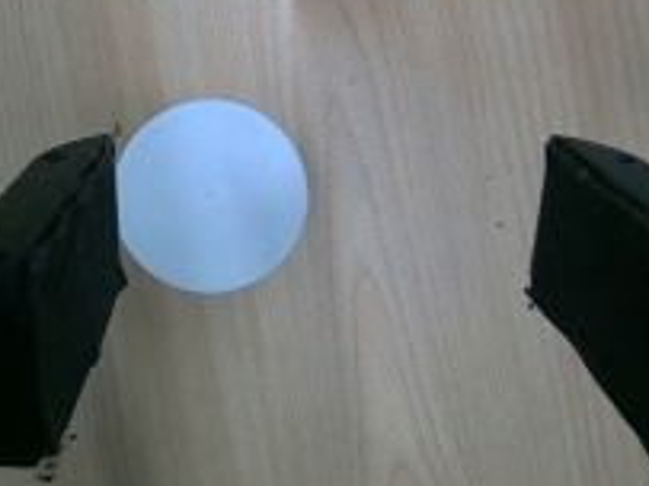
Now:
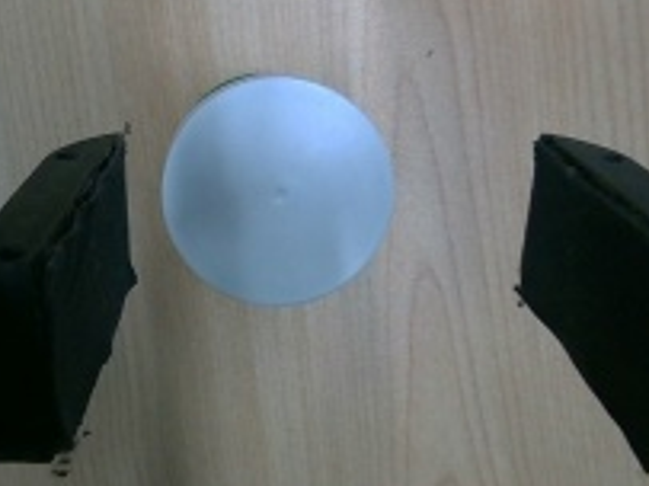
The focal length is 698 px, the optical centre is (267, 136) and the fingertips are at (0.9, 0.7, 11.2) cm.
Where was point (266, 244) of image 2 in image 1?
[207, 240]
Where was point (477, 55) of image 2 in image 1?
[394, 80]
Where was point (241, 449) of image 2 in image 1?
[208, 444]
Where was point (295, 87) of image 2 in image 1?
[228, 110]
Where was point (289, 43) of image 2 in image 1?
[229, 77]
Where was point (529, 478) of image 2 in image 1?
[473, 458]
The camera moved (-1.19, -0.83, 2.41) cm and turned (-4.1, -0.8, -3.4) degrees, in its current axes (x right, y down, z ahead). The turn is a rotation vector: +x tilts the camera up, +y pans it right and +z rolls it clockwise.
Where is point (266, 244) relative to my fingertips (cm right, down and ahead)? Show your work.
In image 1: (207, 240)
Lens distortion: small
Without the rotation = (207, 240) rotated by (4.1, 0.8, 3.4) degrees = (213, 186)
Disparity in y = 186 - 244 = -58 px
Pixels from centre = 186 - 136 = 50 px
Depth = (focal length * move down - pixels from centre * move ahead) / disparity = (698 * (-0.83) - 50 * 2.41) / (-58) = (-579.34 - 120.5) / (-58) = -699.84 / (-58) = 12.1 cm
Right of the camera = (x - centre x) * depth / focal length = (266 - 267) * 12.1 / 698 = 0.0 cm
Down from the camera = (y - centre y) * depth / focal length = (244 - 136) * 12.1 / 698 = 1.9 cm
From the fingertips = (right, down, depth) - fingertips = (0.0, 1.9, 12.1) - (0.9, 0.7, 11.2) = (-0.9, 1.2, 0.9) cm
Between the fingers? maybe
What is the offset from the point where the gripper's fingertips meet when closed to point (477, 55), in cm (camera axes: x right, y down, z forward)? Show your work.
In image 1: (394, 80)
Lens distortion: small
Without the rotation = (394, 80) rotated by (4.1, 0.8, 3.4) degrees = (410, 37)
Disparity in x = 410 - 477 = -67 px
Pixels from centre = 410 - 267 = 143 px
Depth = (focal length * move right - pixels from centre * move ahead) / disparity = (698 * (-1.19) - 143 * 2.41) / (-67) = (-830.62 - 344.63) / (-67) = -1175.25 / (-67) = 17.5 cm
Right of the camera = (x - centre x) * depth / focal length = (477 - 267) * 17.5 / 698 = 5.3 cm
Down from the camera = (y - centre y) * depth / focal length = (55 - 136) * 17.5 / 698 = -2.0 cm
From the fingertips = (right, down, depth) - fingertips = (5.3, -2.0, 17.5) - (0.9, 0.7, 11.2) = (4.4, -2.7, 6.3) cm
Between the fingers? no
